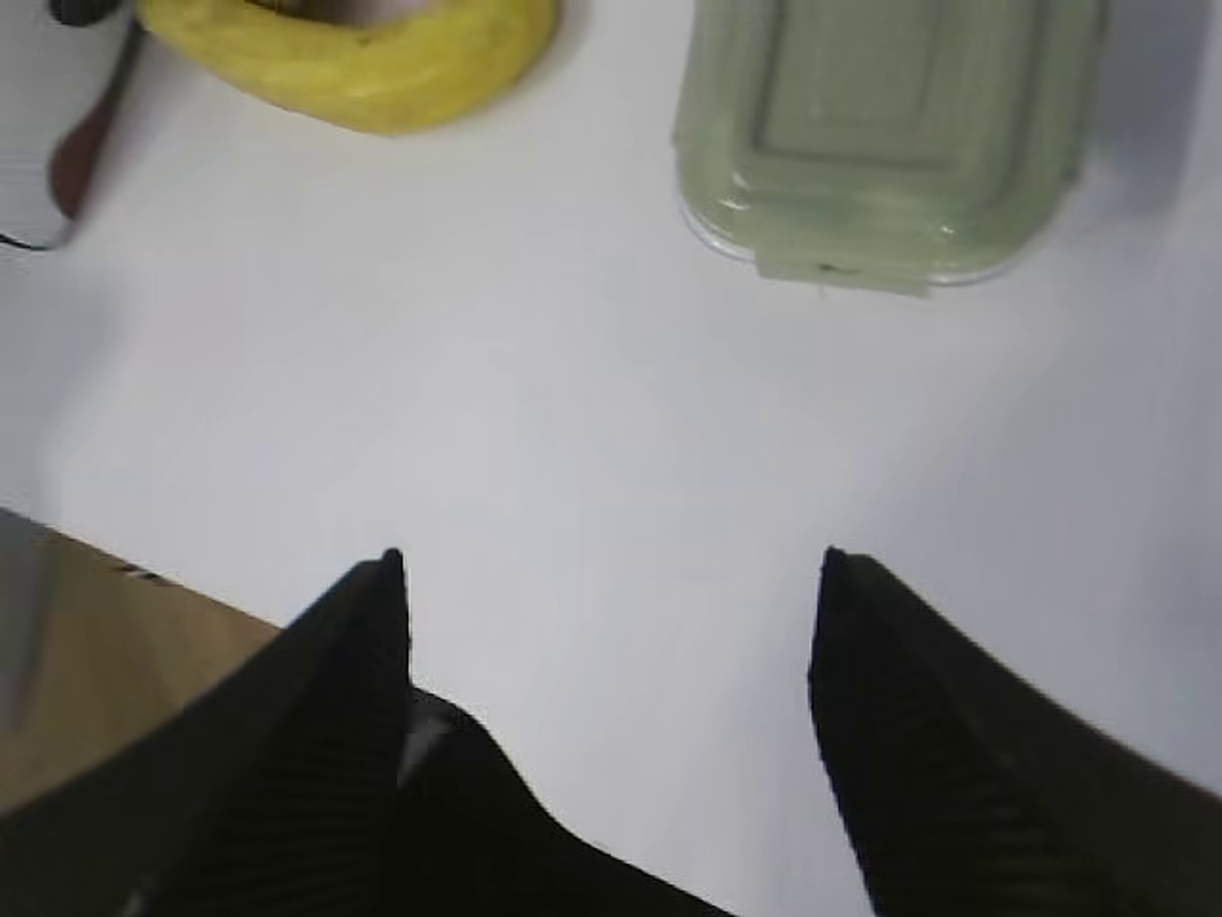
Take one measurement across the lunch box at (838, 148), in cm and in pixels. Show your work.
Actual span ~ 10.3 cm
Edges: (676, 148), (1083, 148)
Span in the image = 1083 - 676 = 407 px
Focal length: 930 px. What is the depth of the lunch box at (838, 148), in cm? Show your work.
Distance from the camera = focal length * actual span / span in the image = 930 * 10.3 / 407 = 23.5 cm
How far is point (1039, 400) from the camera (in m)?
0.281
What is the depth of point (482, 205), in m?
0.354
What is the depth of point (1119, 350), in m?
0.275
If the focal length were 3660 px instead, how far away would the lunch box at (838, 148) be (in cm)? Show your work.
Distance from the camera = focal length * actual span / span in the image = 3660 * 10.3 / 407 = 92.6 cm
